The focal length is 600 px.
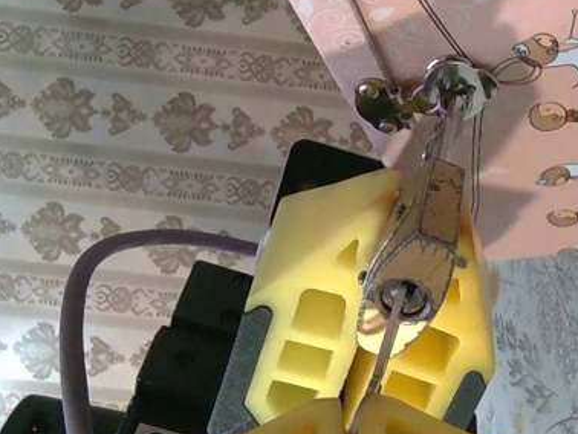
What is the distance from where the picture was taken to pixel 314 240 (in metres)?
0.12

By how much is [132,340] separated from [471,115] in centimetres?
64.3

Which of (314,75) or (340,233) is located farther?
(314,75)

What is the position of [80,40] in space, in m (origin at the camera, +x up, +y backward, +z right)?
(0.199, -0.687, -0.233)

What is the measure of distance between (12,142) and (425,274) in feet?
2.29

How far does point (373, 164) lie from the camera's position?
220 millimetres

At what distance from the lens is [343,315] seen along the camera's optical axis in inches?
5.03

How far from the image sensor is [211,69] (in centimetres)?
68.3

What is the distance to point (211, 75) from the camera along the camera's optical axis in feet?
2.24

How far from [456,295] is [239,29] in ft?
1.99

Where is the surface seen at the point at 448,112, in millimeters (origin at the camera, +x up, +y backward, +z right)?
(25, -140, 38)

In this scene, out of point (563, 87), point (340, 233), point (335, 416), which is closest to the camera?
point (335, 416)

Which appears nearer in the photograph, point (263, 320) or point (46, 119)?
point (263, 320)

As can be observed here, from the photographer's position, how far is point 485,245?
211 mm

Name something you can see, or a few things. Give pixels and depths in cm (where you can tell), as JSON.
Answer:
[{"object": "thin silvery shackle", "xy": [418, 226], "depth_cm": 9.5}, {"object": "thin silvery key", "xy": [376, 364]}]

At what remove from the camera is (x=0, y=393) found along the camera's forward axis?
29.01 inches

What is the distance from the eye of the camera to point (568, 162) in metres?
0.17

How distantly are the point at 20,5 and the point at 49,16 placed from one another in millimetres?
34
